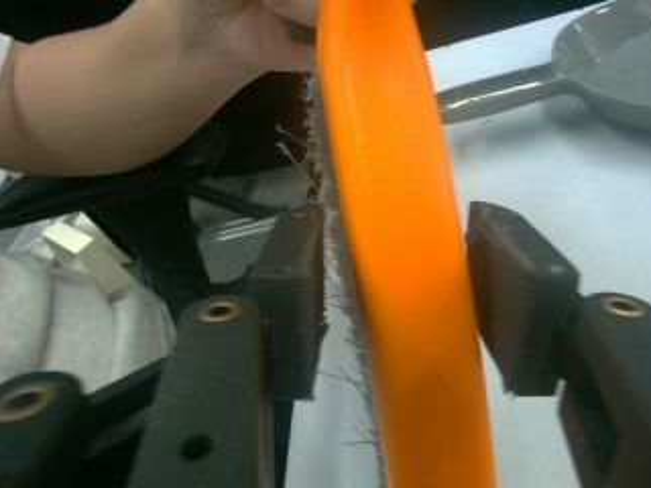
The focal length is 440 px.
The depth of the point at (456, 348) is 0.082 m.
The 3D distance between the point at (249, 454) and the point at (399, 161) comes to 0.054 m.
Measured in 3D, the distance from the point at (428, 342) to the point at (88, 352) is 0.285 m.
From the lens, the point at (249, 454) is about 0.046 m away.
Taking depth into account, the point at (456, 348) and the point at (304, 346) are 0.030 m apart.
